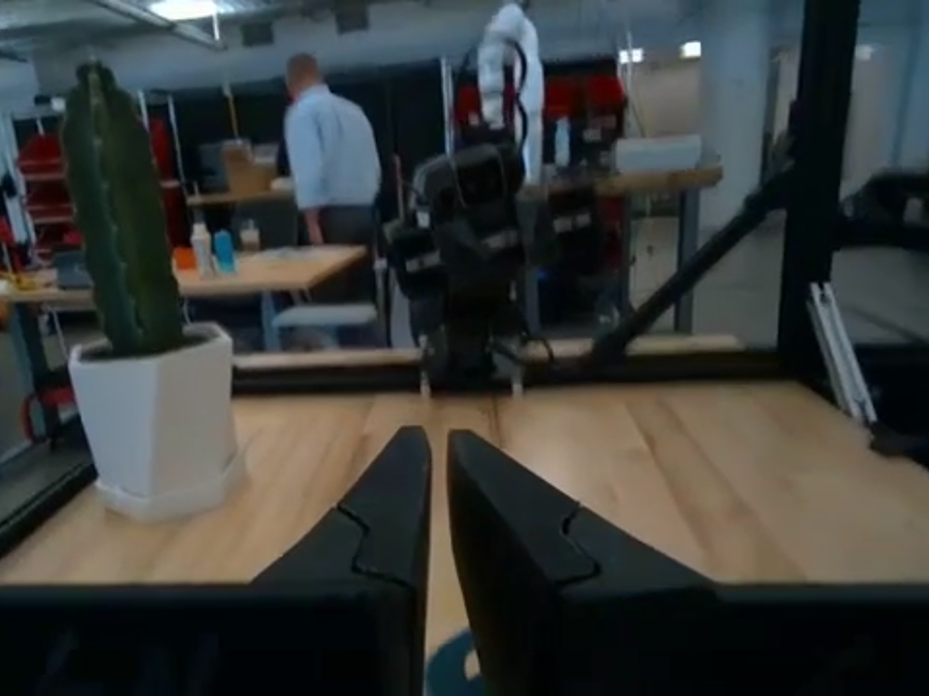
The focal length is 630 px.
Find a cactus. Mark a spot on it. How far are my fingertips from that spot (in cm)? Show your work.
Where the fingertips would meet: at (438, 463), depth ≈ 11.0 cm
Cactus: at (107, 147), depth ≈ 46.8 cm
Ahead = object depth - fingertip depth = 46.8 - 11.0 = 35.8 cm
Right of the fingertips ≈ -21.5 cm
Down from the fingertips ≈ -17.4 cm
Distance = √(ahead² + right² + down²) = √(35.8² + (-21.5)² + (-17.4)²) = 45.2 cm
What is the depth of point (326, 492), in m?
0.55
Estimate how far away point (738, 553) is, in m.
0.42
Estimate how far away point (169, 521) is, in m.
0.53
